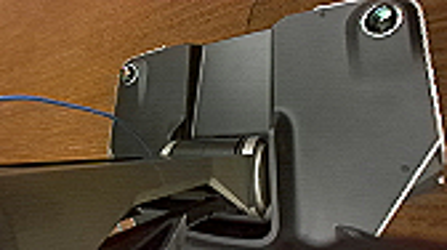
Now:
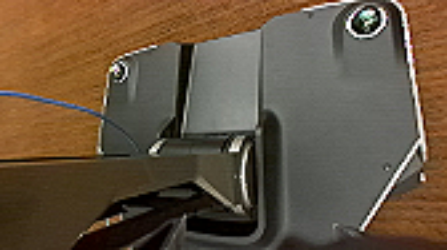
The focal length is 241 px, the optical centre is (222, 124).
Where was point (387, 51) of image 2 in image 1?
[403, 50]
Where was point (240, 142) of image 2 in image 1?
[253, 142]
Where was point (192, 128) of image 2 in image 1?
[203, 130]
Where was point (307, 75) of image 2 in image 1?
[320, 75]
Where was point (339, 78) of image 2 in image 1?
[353, 78]
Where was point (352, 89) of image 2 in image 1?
[367, 89]
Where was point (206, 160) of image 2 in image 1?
[220, 163]
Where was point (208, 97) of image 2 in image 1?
[219, 98]
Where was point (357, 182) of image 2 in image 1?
[374, 184]
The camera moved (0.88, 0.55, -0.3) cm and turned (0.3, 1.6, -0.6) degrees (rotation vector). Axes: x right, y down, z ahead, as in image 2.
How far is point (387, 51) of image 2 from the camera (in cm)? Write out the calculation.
In image 1: (403, 50)
Lens distortion: small
With the camera's turn undone = (403, 50) rotated by (-0.3, -1.6, 0.6) degrees = (393, 55)
Shift in x = 393 - 387 = 6 px, too small to triangulate
Depth by eye ≈ 38.2 cm
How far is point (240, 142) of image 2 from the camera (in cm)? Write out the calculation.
In image 1: (253, 142)
Lens distortion: small
With the camera's turn undone = (253, 142) rotated by (-0.3, -1.6, 0.6) degrees = (246, 143)
Shift in x = 246 - 240 = 6 px, too small to triangulate
Depth by eye ≈ 36.4 cm
